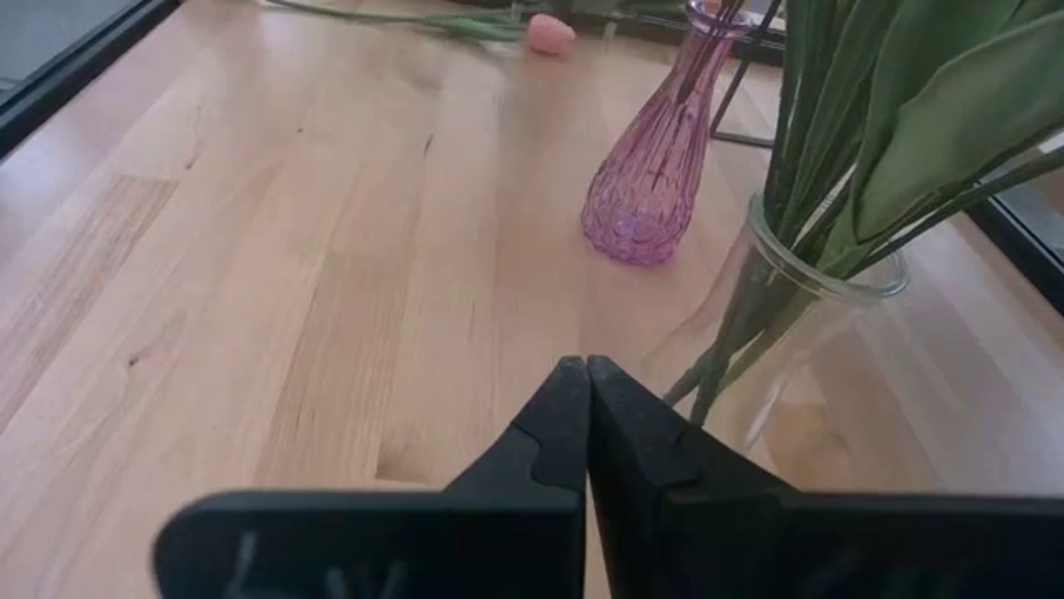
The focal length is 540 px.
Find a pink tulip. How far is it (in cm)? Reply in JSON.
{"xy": [549, 35], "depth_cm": 51.6}
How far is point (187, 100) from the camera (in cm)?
36.7
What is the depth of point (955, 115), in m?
0.080
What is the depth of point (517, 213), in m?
0.354
